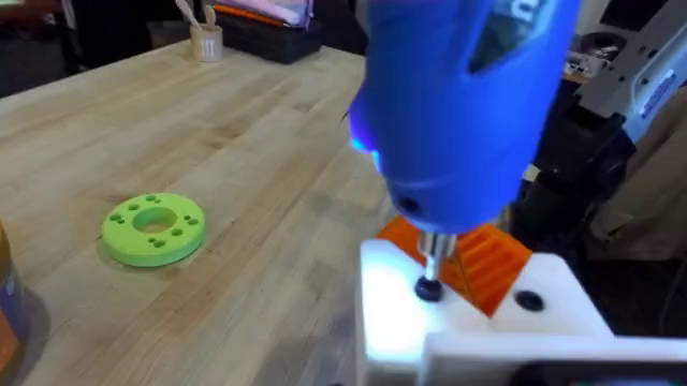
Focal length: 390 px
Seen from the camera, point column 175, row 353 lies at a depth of 30.0 centimeters.
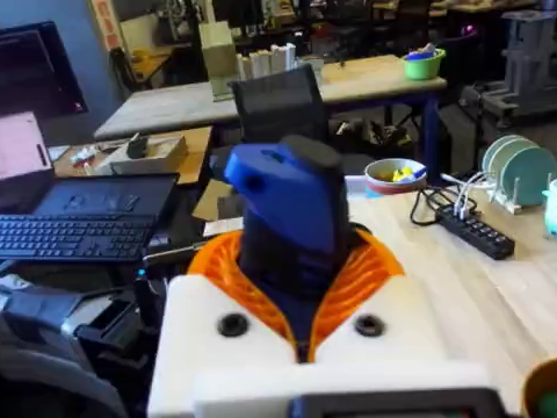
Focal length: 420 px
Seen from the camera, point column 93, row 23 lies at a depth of 302.7 centimeters.
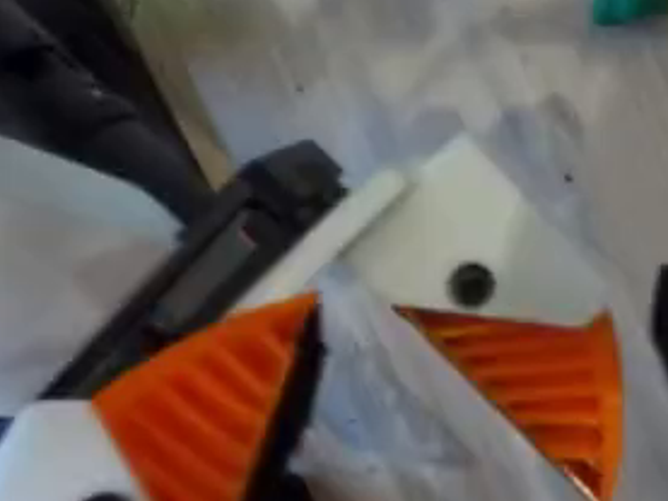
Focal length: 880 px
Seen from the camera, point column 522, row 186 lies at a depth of 37.0 centimeters.
